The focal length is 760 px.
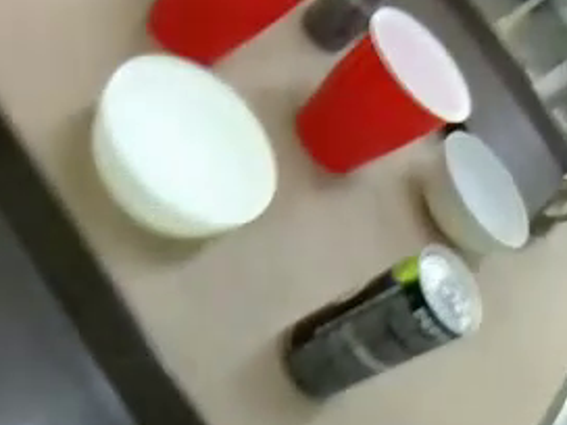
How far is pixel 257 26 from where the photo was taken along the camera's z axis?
485 mm

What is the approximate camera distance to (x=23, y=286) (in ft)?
1.148

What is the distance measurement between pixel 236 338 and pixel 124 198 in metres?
0.104

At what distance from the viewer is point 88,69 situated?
1.509 feet

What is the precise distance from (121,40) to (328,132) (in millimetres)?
162

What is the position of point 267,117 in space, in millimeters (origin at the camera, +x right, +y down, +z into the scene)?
(-11, -71, 564)

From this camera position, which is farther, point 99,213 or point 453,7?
point 453,7

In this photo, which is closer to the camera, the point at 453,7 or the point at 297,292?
the point at 297,292

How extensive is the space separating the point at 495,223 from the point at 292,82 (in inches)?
8.38

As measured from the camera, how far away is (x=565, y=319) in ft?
2.466

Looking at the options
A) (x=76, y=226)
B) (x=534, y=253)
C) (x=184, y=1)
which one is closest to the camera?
(x=76, y=226)

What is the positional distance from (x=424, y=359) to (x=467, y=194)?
0.528ft

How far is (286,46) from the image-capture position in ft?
2.093

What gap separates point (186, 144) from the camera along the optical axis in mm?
437

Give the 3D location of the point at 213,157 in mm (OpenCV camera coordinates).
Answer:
(-40, -33, 444)

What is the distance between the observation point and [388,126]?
20.59 inches

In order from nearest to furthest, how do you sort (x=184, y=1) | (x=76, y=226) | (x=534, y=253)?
(x=76, y=226) < (x=184, y=1) < (x=534, y=253)

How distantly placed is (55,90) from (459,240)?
0.372m

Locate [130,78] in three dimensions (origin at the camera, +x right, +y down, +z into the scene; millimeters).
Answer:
(-87, -80, 432)

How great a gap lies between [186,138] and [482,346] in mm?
325

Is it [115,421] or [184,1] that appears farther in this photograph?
[184,1]

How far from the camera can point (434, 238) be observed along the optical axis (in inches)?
25.09

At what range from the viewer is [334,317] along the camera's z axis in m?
0.423
